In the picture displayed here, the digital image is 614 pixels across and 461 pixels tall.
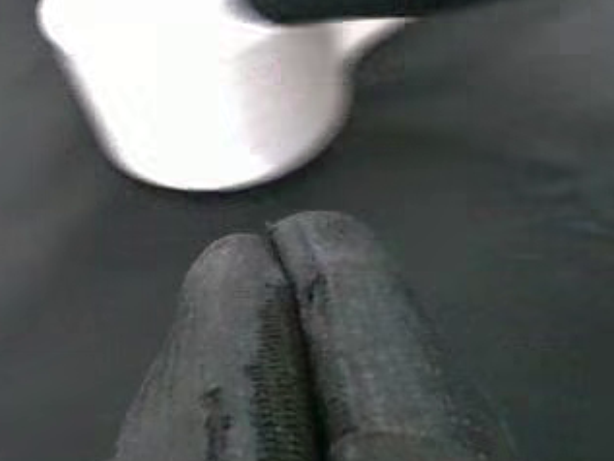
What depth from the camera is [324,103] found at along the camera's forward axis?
0.588ft

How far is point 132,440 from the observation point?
0.211ft

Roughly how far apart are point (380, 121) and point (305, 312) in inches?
4.88

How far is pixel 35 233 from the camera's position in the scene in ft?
0.608

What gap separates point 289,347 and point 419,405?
0.040 feet

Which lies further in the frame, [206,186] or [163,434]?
[206,186]

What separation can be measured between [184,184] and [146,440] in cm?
12.5

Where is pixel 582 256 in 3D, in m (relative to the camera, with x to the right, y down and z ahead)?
(0.054, 0.005, 0.163)

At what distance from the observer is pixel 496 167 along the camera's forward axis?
0.588ft

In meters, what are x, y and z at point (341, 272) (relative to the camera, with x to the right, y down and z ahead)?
(0.003, 0.004, 0.078)

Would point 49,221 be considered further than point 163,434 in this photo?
Yes

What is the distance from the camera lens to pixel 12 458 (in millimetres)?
151

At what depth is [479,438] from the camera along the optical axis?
64mm

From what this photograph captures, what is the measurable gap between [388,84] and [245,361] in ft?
0.473

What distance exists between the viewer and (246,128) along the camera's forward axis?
17.3 centimetres

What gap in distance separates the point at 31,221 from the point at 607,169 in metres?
0.133

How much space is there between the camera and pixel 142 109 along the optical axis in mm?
171

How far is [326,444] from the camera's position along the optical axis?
65 mm

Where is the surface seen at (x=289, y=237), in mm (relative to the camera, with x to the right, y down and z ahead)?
(-2, 1, 86)
